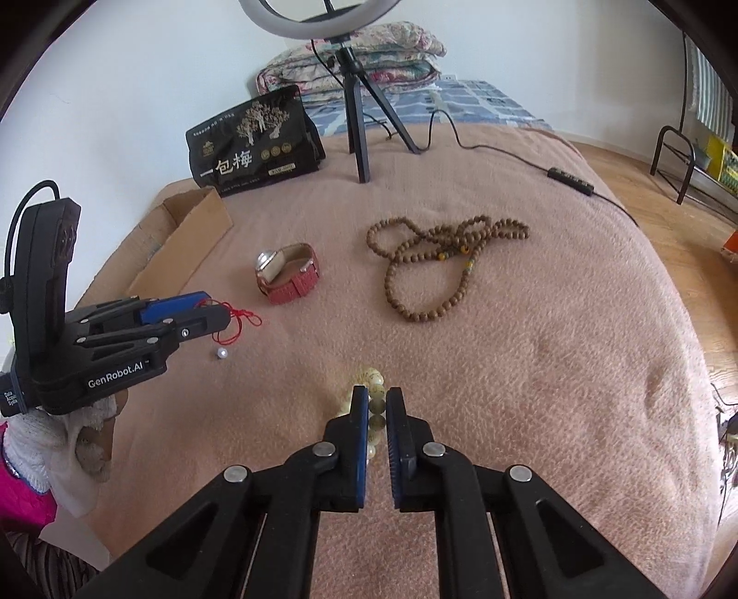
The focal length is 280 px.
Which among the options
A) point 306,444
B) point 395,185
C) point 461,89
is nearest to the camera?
point 306,444

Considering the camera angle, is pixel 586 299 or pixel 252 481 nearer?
pixel 252 481

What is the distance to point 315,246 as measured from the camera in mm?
273

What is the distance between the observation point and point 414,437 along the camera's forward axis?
81 millimetres

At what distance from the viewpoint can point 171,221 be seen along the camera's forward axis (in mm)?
376

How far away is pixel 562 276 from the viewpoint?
197mm

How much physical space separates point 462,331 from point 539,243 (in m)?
0.126

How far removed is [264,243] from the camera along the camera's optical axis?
29.6 centimetres

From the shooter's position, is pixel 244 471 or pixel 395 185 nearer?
pixel 244 471

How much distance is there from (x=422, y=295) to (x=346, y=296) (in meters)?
0.060

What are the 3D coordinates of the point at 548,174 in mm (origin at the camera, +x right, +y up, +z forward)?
(240, 197, 293)

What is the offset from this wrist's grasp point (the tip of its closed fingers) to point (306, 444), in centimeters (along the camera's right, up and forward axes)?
(-4.1, -4.1, 3.3)

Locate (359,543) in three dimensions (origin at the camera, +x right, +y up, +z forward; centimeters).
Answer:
(-0.7, -12.4, 12.1)

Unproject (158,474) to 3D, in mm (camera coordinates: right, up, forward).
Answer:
(-175, -127, 157)

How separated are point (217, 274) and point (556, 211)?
1.258 ft

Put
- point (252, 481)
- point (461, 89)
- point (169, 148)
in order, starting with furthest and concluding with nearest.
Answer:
point (461, 89) → point (169, 148) → point (252, 481)

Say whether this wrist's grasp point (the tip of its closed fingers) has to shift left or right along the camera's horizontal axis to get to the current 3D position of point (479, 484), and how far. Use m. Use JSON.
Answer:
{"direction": "right", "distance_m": 0.026}

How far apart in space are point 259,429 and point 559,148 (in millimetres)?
589

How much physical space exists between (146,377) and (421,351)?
16.6 cm

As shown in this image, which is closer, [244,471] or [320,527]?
[244,471]

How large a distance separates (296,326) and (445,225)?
0.165 meters

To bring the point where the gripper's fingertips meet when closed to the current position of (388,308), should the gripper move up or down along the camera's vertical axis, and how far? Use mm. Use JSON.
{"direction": "up", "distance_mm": 45}

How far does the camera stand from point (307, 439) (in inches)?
6.44

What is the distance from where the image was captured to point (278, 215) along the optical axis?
0.330m

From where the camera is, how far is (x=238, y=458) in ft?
0.529

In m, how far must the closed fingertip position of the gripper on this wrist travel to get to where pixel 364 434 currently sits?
0.045

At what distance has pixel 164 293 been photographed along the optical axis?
0.847 ft
